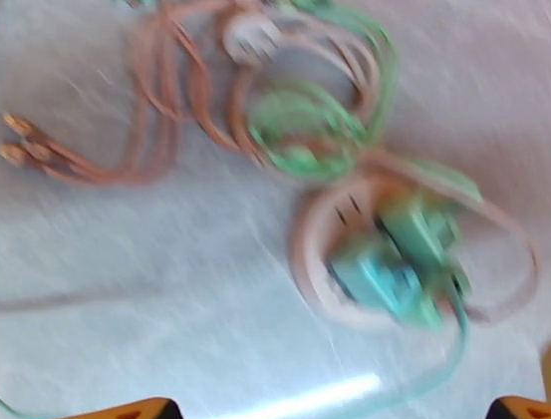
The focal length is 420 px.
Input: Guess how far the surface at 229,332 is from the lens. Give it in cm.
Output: 26.4
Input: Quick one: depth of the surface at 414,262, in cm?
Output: 23.4
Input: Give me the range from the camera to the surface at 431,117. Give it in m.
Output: 0.329
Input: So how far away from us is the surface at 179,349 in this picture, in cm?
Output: 25.2
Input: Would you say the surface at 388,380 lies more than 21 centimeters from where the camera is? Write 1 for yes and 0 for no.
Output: 1
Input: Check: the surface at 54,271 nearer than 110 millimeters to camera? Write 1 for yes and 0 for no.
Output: 0
